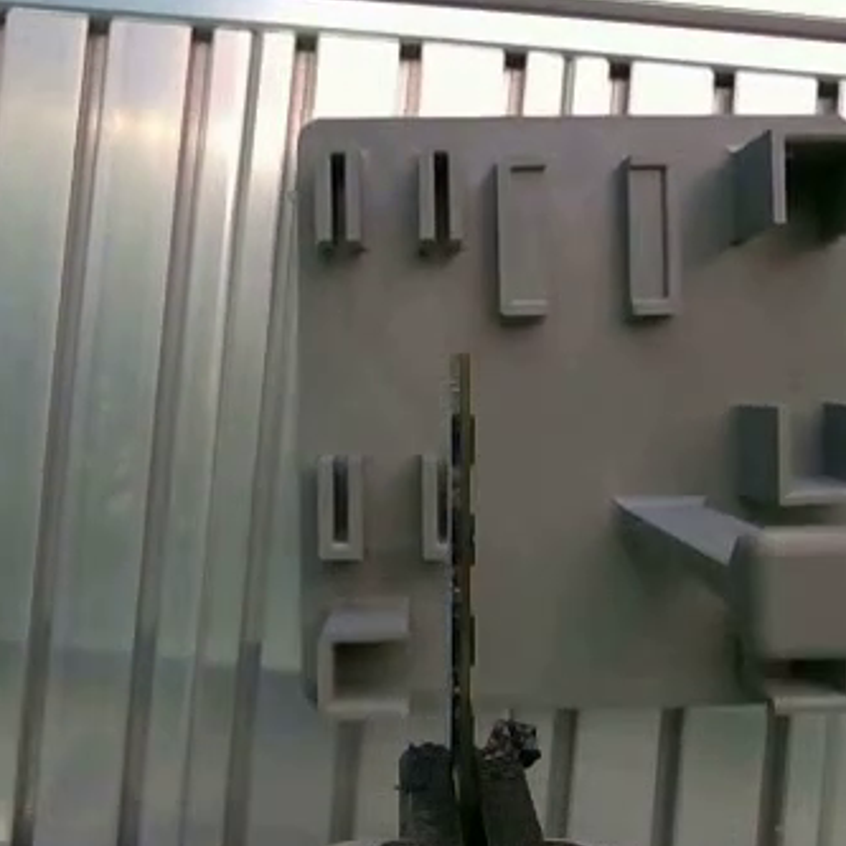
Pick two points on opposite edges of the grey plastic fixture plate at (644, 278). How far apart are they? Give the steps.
True span ≈ 21.6 cm
Edges: (588, 118), (594, 704)
Span in pixels = √((594 - 588)² + (704 - 118)²) = 586 px
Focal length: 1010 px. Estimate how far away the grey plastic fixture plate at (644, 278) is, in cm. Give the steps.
Distance = focal length · true span / span in pixels = 1010 · 21.6 / 586 = 37.2 cm
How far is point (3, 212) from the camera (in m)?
0.38
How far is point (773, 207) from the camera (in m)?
0.33
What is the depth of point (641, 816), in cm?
37.3
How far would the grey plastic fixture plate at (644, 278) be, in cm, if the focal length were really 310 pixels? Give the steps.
Distance = focal length · true span / span in pixels = 310 · 21.6 / 586 = 11.4 cm
